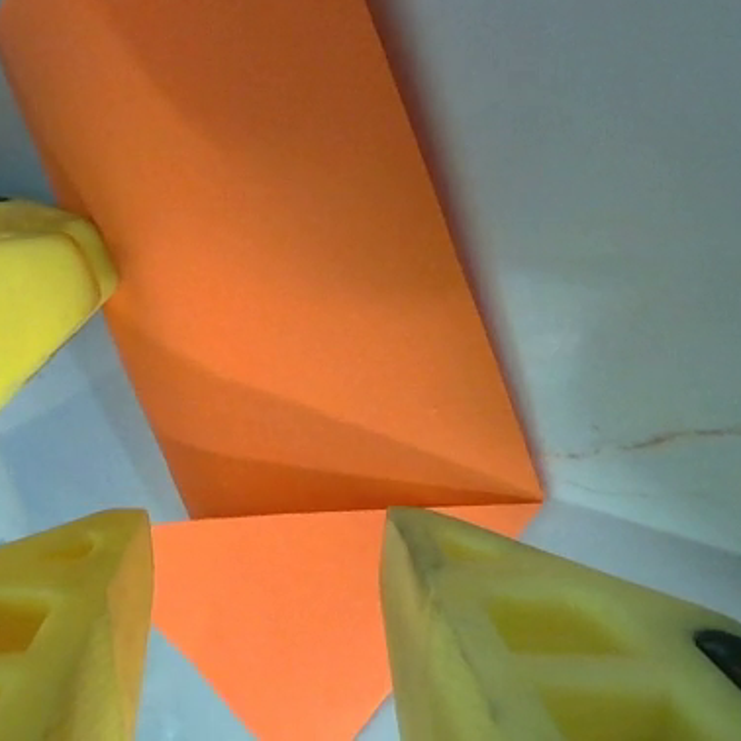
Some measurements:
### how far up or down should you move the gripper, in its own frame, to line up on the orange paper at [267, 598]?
Down by 66 mm

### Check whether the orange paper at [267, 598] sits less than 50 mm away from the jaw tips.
No

